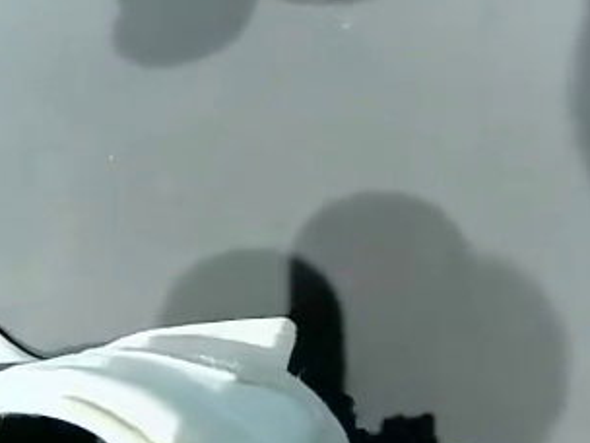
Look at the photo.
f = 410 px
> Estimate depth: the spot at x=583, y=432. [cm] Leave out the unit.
13.3
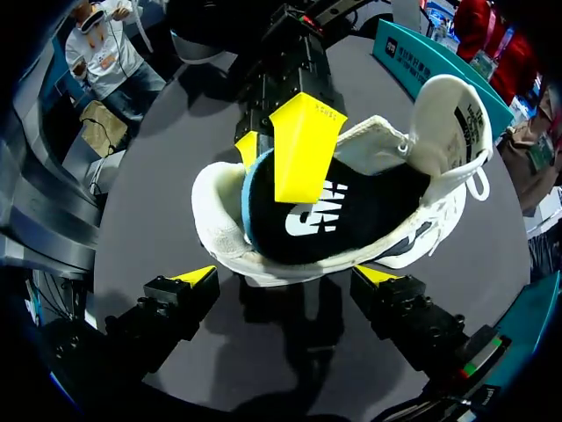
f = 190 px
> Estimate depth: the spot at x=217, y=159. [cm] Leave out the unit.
23.5
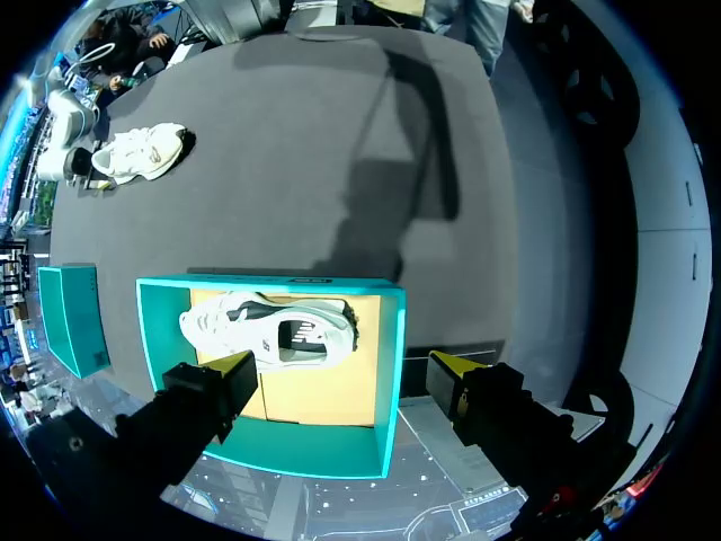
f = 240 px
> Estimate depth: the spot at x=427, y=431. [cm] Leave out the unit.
25.3
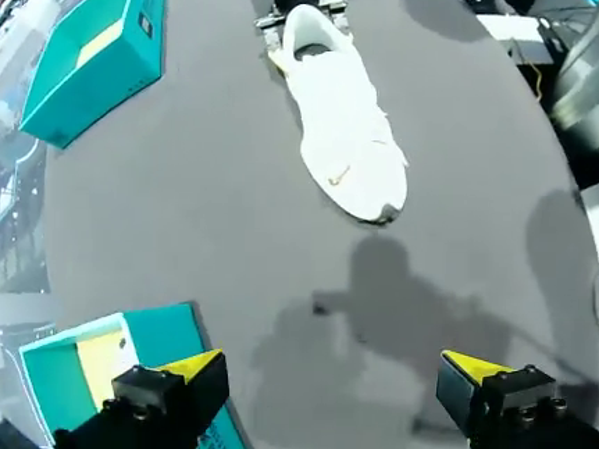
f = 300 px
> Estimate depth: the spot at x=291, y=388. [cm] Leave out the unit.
33.6
